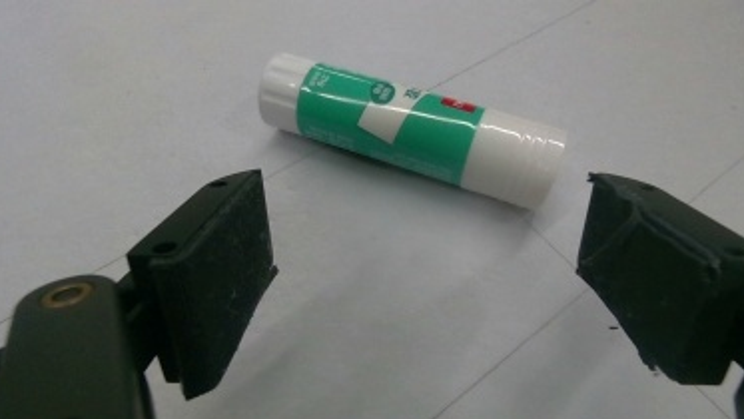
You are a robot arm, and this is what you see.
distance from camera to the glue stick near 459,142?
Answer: Depth: 12.8 centimetres.
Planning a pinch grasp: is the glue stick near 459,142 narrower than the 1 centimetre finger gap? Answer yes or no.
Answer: No
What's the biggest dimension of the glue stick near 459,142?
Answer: I'd say 9.5 centimetres.
